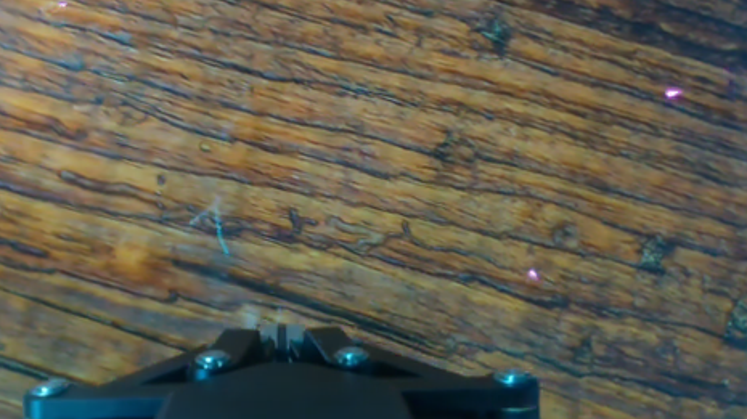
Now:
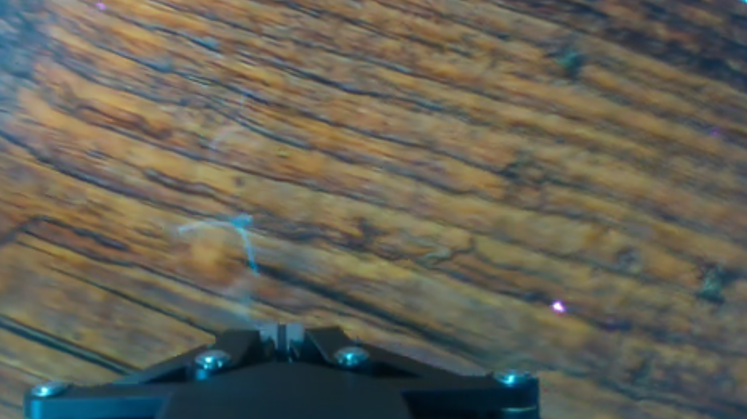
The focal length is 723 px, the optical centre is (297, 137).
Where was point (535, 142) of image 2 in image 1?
[465, 119]
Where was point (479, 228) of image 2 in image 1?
[411, 211]
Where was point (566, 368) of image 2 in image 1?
[505, 349]
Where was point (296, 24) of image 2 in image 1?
[212, 13]
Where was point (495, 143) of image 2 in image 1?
[424, 123]
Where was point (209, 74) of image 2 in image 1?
[124, 70]
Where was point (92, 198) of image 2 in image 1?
[6, 204]
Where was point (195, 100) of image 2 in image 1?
[110, 97]
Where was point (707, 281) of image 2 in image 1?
[646, 252]
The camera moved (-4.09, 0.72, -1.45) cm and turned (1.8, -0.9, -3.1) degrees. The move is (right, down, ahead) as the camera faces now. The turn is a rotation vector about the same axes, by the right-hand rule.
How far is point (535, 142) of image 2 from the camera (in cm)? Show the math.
Same point in image 1: (465, 119)
Lens distortion: small
Corrected for the turn = (465, 119) rotated by (-1.8, 0.9, 3.1) degrees = (477, 151)
Parallax in x = 477 − 535 = -58 px
Pixels from centre = 477 − 297 = 180 px
Depth = (focal length × move right − pixels from centre × move ahead) / parallax = (723 × (-4.09) − 180 × (-1.45)) / (-58) = (-2957.07 − (-261)) / (-58) = -2696.07 / (-58) = 46.5 cm
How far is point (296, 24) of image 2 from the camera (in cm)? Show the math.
Same point in image 1: (212, 13)
Lens distortion: small
Corrected for the turn = (212, 13) rotated by (-1.8, 0.9, 3.1) degrees = (230, 32)
Parallax in x = 230 − 296 = -66 px
Pixels from centre = 230 − 297 = -67 px
Depth = (focal length × move right − pixels from centre × move ahead) / parallax = (723 × (-4.09) − (-67) × (-1.45)) / (-66) = (-2957.07 − 97.15) / (-66) = -3054.22 / (-66) = 46.3 cm
